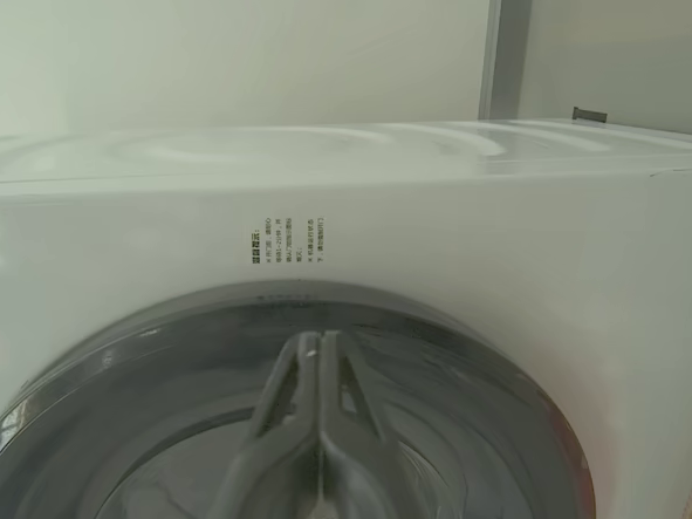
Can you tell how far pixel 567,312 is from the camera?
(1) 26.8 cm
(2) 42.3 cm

(2)

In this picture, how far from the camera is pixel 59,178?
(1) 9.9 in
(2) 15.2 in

(2)

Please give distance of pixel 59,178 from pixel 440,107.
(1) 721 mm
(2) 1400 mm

(1)

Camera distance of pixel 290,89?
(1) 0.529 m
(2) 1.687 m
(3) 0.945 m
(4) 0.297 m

(3)

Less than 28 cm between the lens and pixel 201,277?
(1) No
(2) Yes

(1)

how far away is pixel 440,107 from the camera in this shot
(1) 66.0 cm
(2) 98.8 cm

(2)

